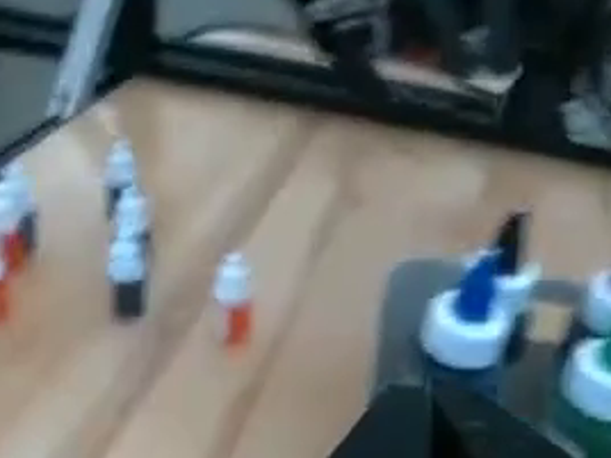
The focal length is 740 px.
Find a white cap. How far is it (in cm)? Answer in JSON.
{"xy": [459, 342], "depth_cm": 25.5}
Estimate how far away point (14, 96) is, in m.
2.507
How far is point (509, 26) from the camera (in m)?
0.337
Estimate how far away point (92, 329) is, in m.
0.375
